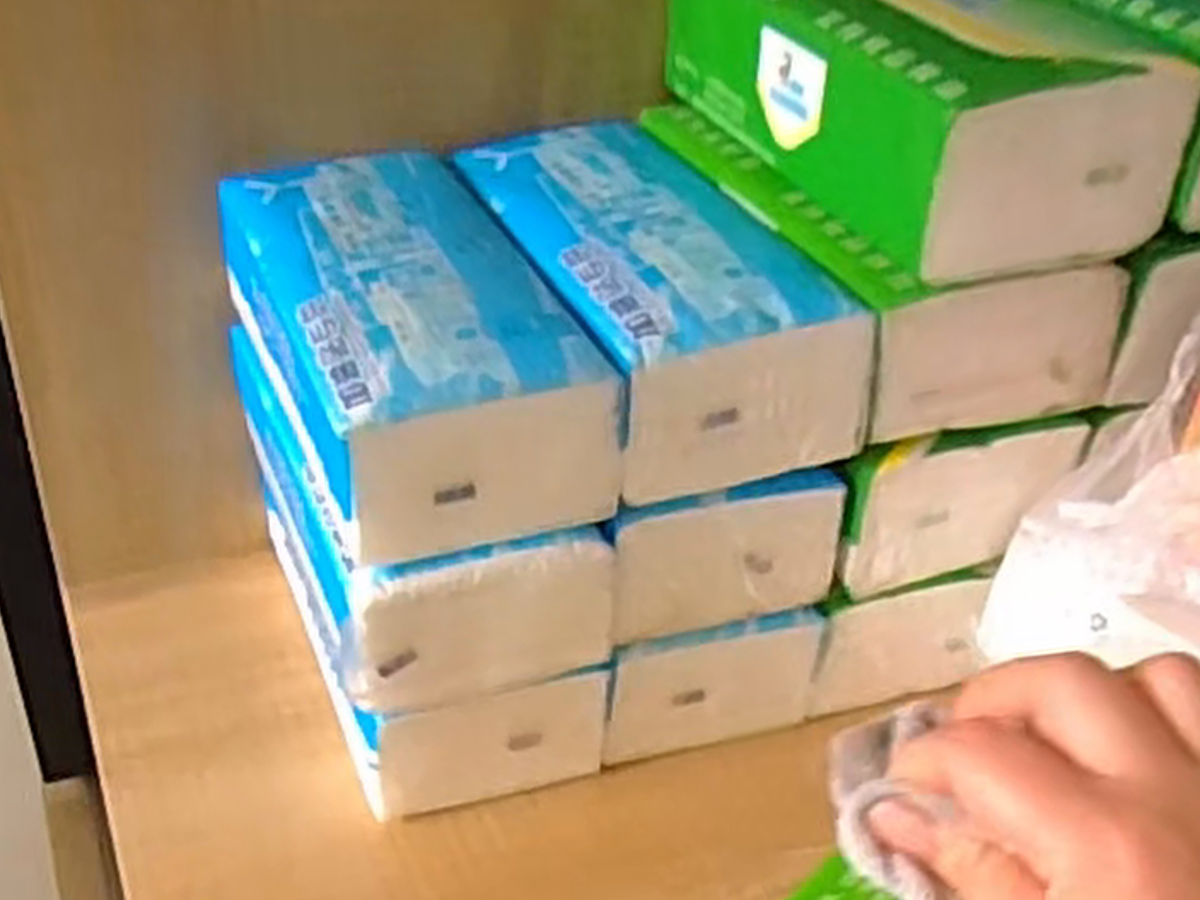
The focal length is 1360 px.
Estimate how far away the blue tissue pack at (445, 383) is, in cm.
44.6
